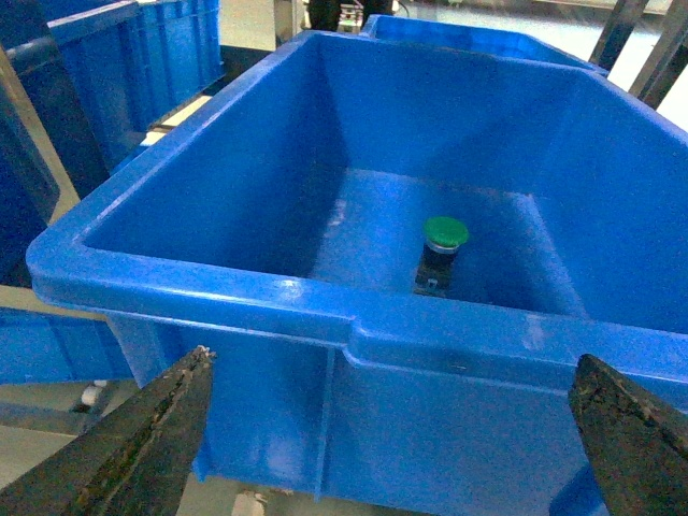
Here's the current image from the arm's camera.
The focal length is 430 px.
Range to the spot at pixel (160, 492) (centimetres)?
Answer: about 7.8 centimetres
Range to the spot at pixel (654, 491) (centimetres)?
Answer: about 7.4 centimetres
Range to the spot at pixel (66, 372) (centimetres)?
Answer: about 73.1 centimetres
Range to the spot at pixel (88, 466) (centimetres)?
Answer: about 6.3 centimetres
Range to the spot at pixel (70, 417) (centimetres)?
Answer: about 70.9 centimetres
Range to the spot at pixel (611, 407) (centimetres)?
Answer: about 8.7 centimetres
